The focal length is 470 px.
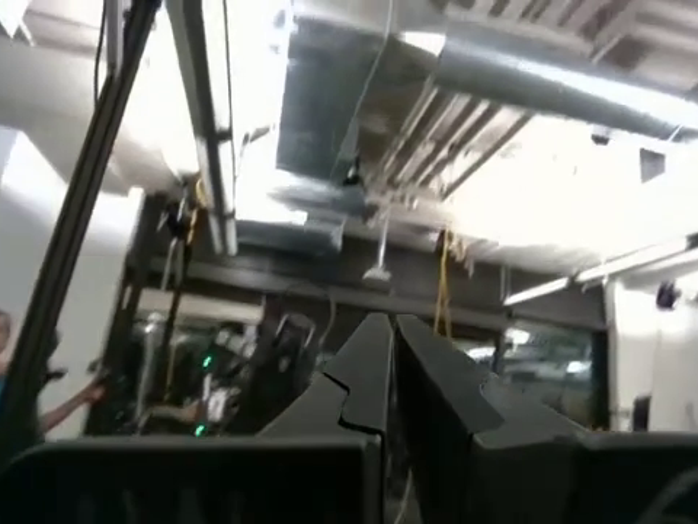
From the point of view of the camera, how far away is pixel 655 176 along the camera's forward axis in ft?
8.296

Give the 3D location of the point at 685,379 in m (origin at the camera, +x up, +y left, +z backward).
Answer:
(-0.960, -2.759, -3.810)

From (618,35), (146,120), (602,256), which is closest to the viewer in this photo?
(618,35)

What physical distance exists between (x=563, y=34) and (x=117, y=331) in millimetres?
3612

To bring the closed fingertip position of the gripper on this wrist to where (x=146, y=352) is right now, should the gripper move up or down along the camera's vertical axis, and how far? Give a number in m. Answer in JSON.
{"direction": "down", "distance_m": 0.724}

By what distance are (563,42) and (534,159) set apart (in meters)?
0.924

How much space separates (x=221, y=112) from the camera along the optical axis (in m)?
2.449

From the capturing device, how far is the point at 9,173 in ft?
10.446

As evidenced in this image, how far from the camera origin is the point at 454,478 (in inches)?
2.67

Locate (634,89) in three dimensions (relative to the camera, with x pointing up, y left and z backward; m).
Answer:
(0.712, -1.181, -1.925)

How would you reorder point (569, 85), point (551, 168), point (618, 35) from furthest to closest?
point (551, 168), point (618, 35), point (569, 85)

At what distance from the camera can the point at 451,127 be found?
282.4 centimetres

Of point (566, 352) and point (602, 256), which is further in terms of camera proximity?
point (566, 352)

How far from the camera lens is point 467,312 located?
4279mm

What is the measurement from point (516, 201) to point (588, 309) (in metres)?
1.570

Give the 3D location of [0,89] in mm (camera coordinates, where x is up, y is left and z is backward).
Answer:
(1068, 2158, -2947)

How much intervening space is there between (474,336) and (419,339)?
4324 millimetres

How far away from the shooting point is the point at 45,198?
11.445ft

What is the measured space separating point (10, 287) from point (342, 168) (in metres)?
2.343

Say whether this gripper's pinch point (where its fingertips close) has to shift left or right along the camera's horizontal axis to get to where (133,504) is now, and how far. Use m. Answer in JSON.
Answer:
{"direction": "left", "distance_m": 0.028}

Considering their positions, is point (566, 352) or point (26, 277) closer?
point (26, 277)

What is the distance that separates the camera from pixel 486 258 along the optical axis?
14.490 ft

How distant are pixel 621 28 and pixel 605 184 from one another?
1270mm

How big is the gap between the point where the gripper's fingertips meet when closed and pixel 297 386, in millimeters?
460

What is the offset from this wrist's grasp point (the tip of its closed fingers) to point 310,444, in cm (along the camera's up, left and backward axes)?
(0.5, 1.5, 7.4)

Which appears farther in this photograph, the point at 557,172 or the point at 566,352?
the point at 566,352

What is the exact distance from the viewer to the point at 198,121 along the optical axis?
2.444 m
